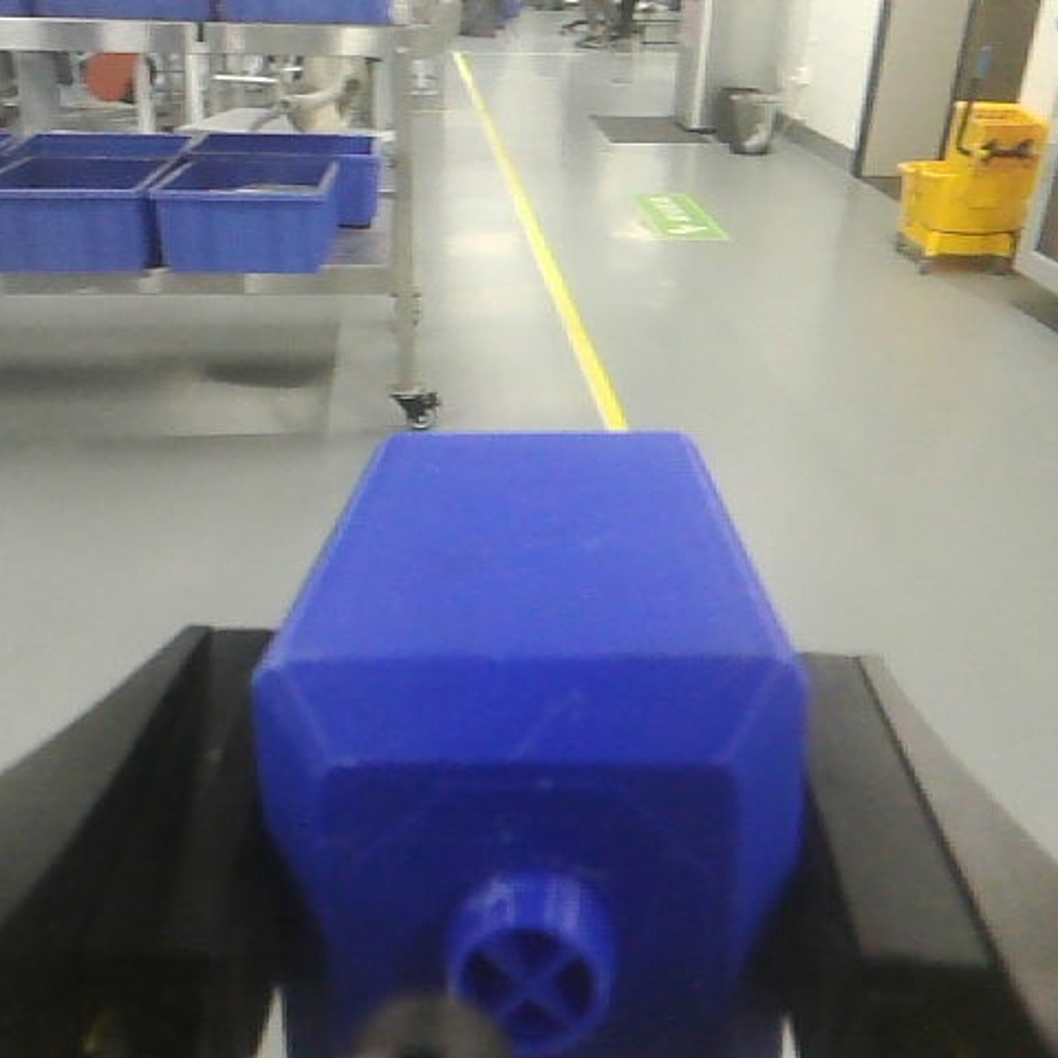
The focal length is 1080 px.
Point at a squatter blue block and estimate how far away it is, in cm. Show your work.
Pixel: (534, 684)
Edge pixels: (258, 746), (803, 746)
Size in the image = 803 - 258 = 545 px
Real size ≈ 4.3 cm
Depth = focal length × real size / size in the image = 1080 × 4.3 / 545 = 8.5 cm
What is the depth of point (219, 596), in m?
1.934
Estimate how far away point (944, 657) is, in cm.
180.8
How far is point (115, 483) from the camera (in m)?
2.318
